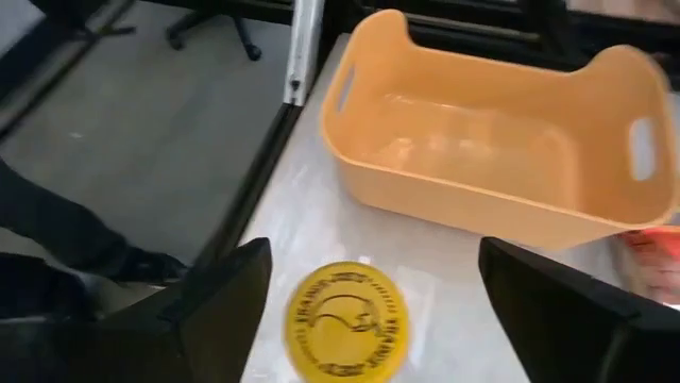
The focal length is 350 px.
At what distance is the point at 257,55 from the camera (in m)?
1.53

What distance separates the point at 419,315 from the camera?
0.23m

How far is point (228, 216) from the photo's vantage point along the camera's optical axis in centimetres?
27.7

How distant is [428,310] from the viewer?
0.774ft

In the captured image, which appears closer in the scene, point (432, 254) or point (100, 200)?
point (432, 254)

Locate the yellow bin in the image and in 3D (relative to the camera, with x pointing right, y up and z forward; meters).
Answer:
(489, 138), at (0.123, 0.045, 0.297)

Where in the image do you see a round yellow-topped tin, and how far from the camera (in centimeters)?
(345, 320), 13.1 centimeters

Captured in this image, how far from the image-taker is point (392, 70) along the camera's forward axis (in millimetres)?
292

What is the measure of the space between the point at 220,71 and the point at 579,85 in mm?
1497

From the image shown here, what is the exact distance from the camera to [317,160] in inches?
11.75

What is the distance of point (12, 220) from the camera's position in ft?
2.17

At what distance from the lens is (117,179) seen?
123.8 cm

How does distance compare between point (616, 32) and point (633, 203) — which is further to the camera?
point (616, 32)

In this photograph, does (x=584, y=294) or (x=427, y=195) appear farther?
(x=427, y=195)

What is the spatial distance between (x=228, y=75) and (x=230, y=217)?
54.21 inches

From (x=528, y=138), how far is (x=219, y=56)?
60.93 inches

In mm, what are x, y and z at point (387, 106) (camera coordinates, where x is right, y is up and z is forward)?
(37, 76, 313)

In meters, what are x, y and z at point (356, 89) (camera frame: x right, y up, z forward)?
(0.008, 0.078, 0.268)

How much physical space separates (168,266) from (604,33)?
1.11 metres
